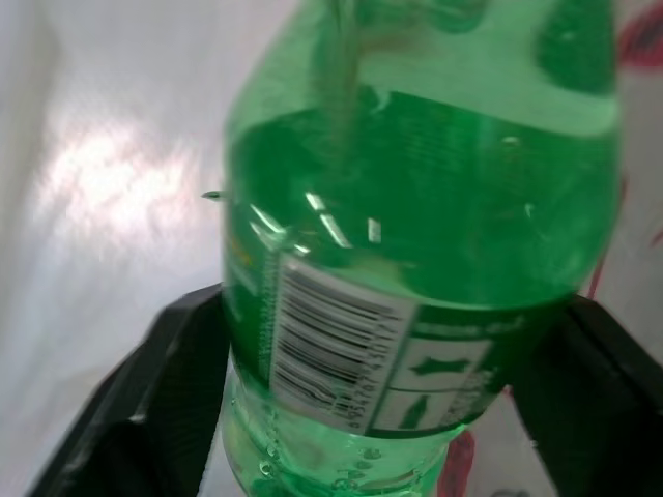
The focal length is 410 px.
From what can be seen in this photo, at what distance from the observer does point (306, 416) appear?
2.98 inches

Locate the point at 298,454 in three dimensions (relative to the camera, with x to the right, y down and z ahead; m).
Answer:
(-0.005, 0.039, 0.077)

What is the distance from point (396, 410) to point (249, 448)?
0.044m

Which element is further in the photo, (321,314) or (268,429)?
(268,429)

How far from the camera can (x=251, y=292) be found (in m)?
0.066

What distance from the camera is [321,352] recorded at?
0.210 ft

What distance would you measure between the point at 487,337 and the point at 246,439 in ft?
0.199

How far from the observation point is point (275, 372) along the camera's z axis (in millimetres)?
72

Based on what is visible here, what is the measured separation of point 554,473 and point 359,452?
0.039 metres

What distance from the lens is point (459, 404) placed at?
2.90 inches

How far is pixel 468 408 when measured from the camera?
0.077m

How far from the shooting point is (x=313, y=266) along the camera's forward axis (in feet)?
0.180

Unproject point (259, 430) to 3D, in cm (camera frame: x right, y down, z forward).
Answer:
(-1.4, 3.9, 8.6)

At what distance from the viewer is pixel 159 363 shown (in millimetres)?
65

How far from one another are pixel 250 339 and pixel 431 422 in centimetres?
3.5

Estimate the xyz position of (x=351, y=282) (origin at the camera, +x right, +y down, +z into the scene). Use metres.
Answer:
(0.003, 0.005, 0.055)

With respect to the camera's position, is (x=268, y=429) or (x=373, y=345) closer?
(x=373, y=345)

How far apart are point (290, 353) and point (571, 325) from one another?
4.9 cm

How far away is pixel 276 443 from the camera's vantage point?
0.083 metres
